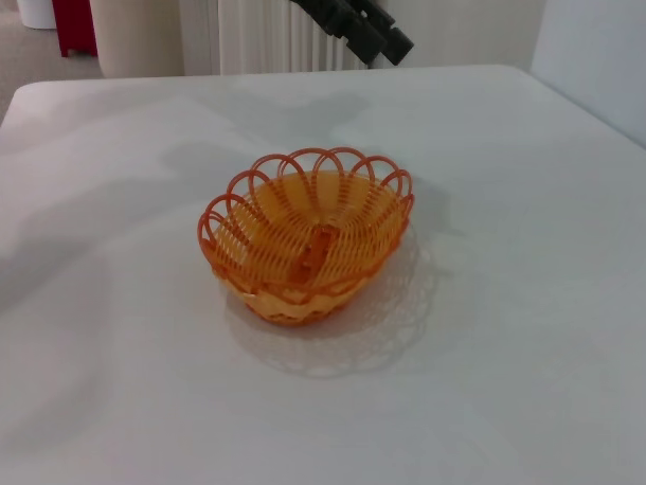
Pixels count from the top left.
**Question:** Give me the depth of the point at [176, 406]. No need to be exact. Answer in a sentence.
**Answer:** I'd say 316mm.

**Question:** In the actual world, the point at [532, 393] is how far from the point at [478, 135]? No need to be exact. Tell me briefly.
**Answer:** ~339mm

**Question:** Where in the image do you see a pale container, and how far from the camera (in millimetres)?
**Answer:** [139, 28], 1740mm

